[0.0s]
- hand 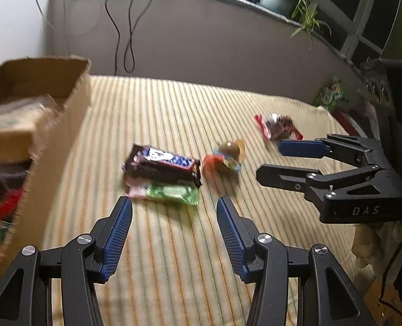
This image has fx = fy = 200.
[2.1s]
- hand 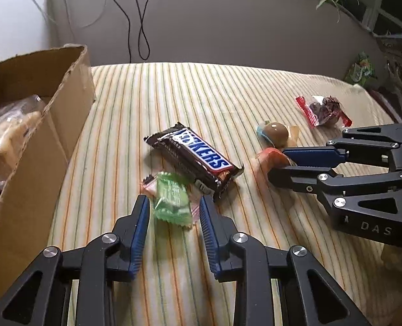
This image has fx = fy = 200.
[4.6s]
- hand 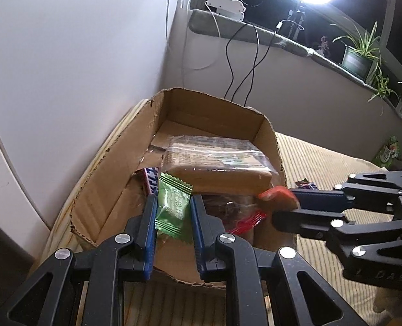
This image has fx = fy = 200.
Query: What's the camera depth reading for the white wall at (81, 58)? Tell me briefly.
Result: Around 15.2 cm.
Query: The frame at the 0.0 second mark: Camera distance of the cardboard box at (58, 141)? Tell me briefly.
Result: Approximately 13.5 cm.
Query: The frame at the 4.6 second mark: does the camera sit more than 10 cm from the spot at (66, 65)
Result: yes
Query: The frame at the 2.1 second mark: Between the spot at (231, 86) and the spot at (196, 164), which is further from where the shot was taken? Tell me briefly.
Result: Probably the spot at (231, 86).
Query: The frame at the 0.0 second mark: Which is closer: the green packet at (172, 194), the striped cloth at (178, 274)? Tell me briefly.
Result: The closer one is the striped cloth.
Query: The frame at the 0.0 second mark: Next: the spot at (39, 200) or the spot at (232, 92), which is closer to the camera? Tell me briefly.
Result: The spot at (39, 200), it seems.
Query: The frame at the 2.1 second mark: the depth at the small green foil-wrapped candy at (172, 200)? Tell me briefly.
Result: About 12.4 cm.
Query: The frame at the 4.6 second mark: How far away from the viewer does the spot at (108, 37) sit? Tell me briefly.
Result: Roughly 18.8 cm.
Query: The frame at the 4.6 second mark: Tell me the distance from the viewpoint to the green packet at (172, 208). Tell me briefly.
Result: Its depth is about 11.2 cm.
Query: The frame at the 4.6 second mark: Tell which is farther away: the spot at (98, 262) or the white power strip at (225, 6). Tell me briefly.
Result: The white power strip at (225, 6) is the farther one.
